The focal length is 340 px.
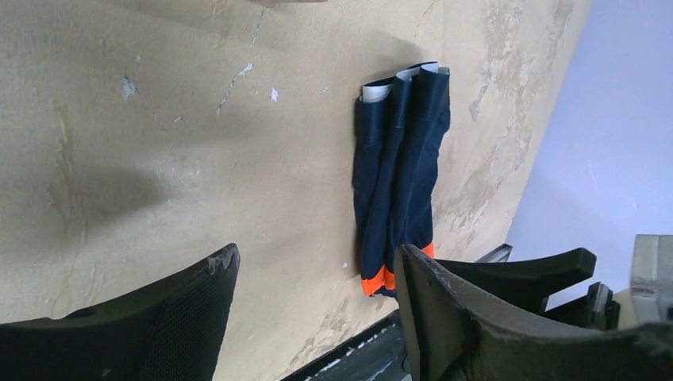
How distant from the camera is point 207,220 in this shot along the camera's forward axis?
0.182m

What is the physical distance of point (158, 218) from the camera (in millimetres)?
163

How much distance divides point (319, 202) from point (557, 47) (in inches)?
19.75

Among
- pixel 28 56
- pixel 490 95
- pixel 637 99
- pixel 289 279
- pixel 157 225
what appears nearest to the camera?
pixel 28 56

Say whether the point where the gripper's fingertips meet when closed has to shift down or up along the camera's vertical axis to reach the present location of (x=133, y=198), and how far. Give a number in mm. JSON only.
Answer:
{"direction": "up", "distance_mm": 23}

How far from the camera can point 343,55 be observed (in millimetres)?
212

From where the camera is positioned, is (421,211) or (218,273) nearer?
(218,273)

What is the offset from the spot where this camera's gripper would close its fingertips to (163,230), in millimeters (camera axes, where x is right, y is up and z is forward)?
(-80, 7, 18)

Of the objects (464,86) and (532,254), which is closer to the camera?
(464,86)

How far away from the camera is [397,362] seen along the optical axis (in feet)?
1.507

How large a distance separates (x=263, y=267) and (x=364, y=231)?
0.095 m

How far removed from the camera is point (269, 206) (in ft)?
0.692

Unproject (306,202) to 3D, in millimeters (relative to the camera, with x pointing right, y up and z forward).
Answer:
(-24, -6, 234)

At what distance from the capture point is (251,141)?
18.6 centimetres

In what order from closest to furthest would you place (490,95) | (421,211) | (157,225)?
(157,225), (421,211), (490,95)

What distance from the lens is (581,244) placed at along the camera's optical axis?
64.3 centimetres

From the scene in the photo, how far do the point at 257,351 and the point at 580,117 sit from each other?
2.204 feet

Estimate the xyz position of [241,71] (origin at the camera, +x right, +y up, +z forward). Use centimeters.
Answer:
(-4.9, 6.0, 16.7)

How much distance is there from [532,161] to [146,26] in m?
0.672

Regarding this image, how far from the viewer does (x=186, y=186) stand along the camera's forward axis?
6.59 inches

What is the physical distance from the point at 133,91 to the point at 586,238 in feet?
2.458

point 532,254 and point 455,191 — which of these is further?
point 532,254

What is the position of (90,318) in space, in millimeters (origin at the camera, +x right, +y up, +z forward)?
(-51, -25, 69)

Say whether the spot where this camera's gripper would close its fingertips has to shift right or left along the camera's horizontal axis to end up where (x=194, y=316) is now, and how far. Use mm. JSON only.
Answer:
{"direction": "left", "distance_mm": 36}

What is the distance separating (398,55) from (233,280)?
195 millimetres

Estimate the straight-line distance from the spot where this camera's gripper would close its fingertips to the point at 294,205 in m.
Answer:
0.083

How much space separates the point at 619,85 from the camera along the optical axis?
0.577m
